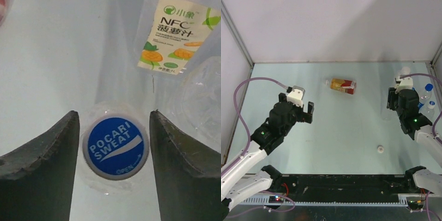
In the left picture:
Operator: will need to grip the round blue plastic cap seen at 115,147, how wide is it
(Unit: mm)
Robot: About 28 millimetres across.
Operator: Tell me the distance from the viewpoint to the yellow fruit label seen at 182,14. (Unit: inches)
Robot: Estimated at 8.0 inches.
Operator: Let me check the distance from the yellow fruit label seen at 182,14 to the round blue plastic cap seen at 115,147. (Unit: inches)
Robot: They're about 5.3 inches apart.
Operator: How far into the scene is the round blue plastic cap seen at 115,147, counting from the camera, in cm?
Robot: Close to 11.2 centimetres.
